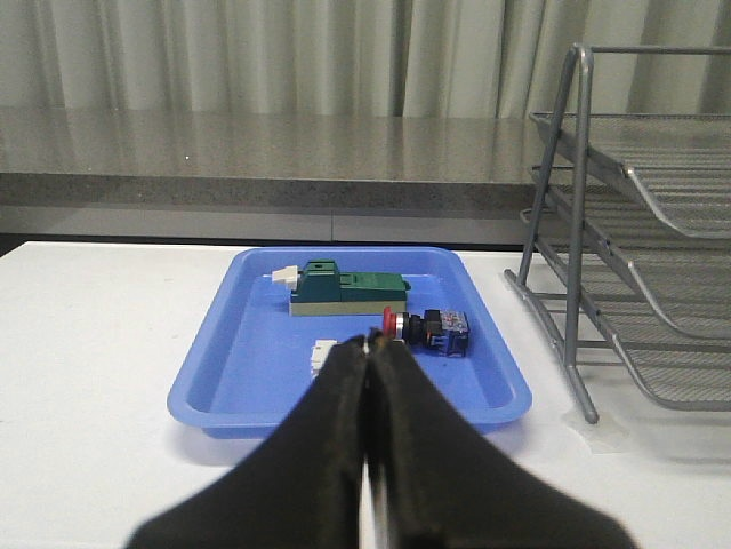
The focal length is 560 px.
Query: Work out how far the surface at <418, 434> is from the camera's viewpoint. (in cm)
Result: 7.9 centimeters.
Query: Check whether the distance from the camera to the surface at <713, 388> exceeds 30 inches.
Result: No.
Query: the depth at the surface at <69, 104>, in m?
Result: 1.260 meters.
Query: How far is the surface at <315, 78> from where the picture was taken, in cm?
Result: 125.3 centimeters.
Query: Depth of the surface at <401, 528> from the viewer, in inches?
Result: 2.4 inches.
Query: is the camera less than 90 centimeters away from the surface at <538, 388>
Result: Yes.
